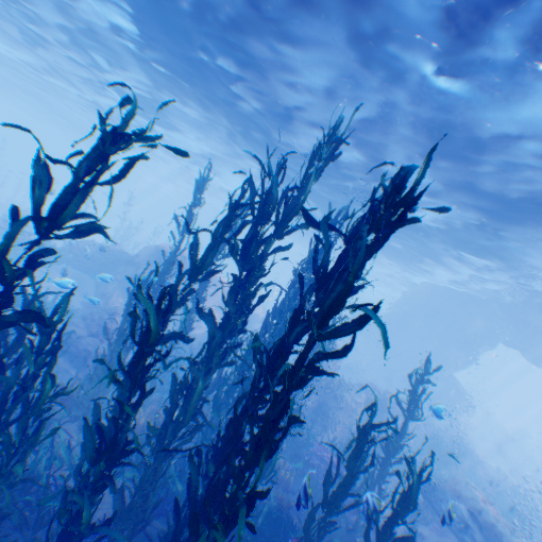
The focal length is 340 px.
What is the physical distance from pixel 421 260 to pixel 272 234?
24.0 m

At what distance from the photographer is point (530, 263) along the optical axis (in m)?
16.7

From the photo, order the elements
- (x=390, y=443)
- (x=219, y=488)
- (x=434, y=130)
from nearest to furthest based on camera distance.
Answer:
(x=219, y=488)
(x=390, y=443)
(x=434, y=130)

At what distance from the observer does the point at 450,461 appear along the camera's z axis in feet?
60.2

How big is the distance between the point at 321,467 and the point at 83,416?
7.83 meters

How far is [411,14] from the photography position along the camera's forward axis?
7482mm

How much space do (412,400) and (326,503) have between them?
456 centimetres

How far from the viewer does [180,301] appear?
18.8 feet

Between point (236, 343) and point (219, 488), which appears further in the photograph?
point (236, 343)

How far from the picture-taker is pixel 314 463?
11.9 metres

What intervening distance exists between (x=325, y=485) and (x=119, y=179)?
5.94 m

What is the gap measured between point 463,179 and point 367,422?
416 inches

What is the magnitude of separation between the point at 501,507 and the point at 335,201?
19824mm

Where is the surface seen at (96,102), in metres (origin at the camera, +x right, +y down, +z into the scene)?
(-13.80, -13.34, 28.60)

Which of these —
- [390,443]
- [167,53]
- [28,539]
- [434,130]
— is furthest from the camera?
[167,53]

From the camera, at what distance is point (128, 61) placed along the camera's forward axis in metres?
17.6

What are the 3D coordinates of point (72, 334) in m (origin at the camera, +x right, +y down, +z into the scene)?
(-7.22, 2.36, 12.88)

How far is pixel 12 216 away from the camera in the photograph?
4.23 m

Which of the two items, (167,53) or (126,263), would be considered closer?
(167,53)

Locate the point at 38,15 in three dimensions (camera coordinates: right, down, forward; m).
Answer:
(-11.13, -12.29, 17.67)

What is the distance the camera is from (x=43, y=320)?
4419 mm

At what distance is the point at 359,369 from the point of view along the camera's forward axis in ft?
101
